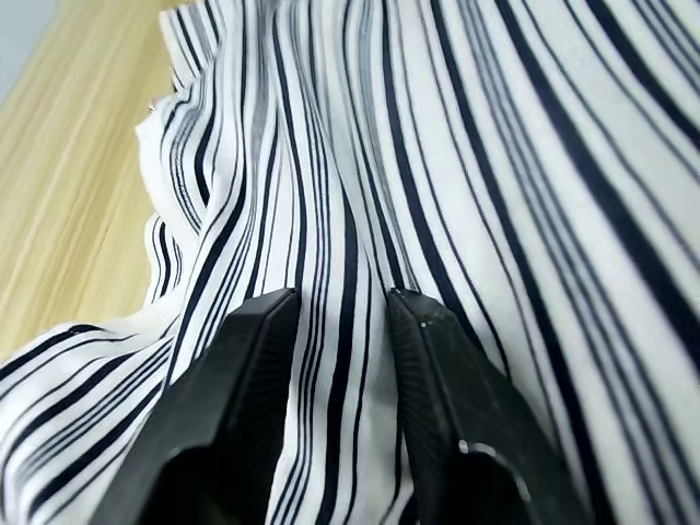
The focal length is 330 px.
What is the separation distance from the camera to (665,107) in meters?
0.072

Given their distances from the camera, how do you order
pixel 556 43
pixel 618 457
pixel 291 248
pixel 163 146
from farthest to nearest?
pixel 163 146, pixel 291 248, pixel 556 43, pixel 618 457

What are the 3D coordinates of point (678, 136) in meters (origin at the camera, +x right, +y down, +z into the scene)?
(0.070, -0.031, 0.070)

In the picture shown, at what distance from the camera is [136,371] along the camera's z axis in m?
0.127

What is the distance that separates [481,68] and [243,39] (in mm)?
121

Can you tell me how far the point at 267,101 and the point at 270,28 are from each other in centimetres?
4.1

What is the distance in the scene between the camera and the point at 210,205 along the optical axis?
0.140 metres

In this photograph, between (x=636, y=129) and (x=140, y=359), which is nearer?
(x=636, y=129)

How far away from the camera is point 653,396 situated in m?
0.065

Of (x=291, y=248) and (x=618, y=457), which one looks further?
(x=291, y=248)

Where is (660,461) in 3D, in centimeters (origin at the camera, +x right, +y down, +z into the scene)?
(5.9, 3.4, 6.2)

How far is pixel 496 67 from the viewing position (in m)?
0.093

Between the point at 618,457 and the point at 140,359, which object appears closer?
the point at 618,457

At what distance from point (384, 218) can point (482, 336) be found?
4.6cm

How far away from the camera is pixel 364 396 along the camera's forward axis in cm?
9.4

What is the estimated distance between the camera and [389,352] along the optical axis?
0.095 meters

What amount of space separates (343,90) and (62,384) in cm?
14.9

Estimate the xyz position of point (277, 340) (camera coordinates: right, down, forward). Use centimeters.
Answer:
(-1.8, 1.4, 7.7)

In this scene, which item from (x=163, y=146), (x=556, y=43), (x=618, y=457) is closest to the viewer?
(x=618, y=457)

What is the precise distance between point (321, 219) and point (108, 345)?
0.101 m

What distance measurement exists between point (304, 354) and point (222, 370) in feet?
0.140

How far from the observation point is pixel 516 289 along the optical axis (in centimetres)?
8.1

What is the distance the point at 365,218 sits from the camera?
0.351 ft
